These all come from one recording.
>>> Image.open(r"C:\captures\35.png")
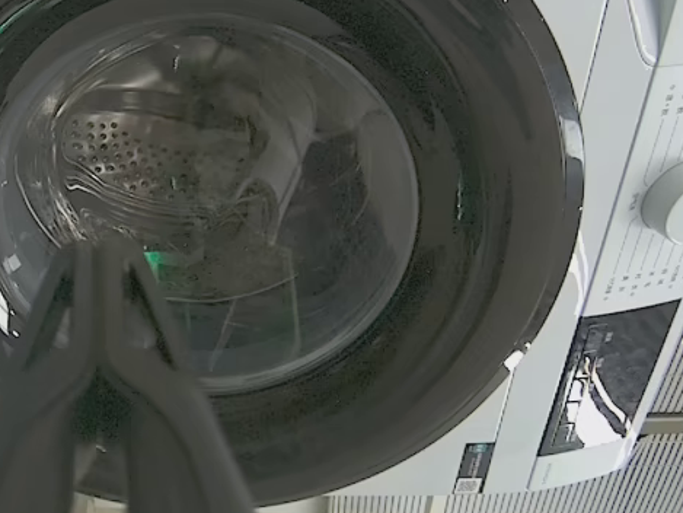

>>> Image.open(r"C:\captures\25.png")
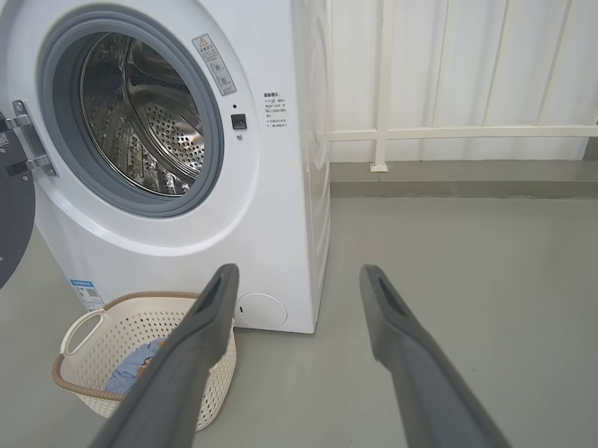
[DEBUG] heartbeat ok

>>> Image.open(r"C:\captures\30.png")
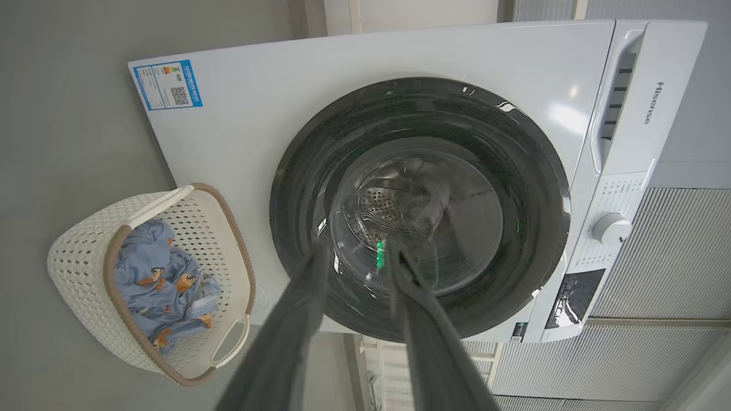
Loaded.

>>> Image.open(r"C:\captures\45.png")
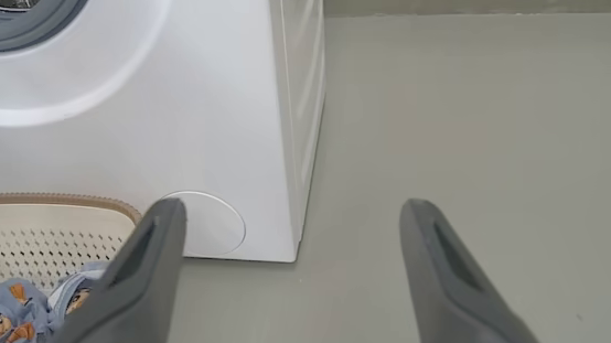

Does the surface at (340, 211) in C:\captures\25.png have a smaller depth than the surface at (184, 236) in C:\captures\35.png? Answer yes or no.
No.
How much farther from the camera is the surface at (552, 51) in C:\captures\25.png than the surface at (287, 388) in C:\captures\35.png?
442 mm.
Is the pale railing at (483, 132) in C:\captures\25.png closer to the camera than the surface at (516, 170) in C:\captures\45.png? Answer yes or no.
No.
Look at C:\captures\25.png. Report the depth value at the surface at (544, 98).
1019 mm.
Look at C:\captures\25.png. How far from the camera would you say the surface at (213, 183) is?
504 mm.
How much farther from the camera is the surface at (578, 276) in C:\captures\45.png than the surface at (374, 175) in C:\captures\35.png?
125 mm.
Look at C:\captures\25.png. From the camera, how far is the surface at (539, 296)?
696 mm.
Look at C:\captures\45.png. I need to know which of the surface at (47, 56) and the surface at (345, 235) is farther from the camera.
The surface at (345, 235).
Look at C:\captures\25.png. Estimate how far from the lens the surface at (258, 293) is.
586 mm.
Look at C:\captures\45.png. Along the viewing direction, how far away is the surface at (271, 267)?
639 mm.
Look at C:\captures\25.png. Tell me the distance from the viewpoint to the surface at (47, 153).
519 mm.
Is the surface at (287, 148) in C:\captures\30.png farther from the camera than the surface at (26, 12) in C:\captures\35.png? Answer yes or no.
Yes.
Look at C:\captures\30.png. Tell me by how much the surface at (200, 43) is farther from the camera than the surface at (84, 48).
215 mm.
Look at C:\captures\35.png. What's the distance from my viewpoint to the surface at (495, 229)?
478 mm.
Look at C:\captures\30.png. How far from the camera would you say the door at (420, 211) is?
501 mm.
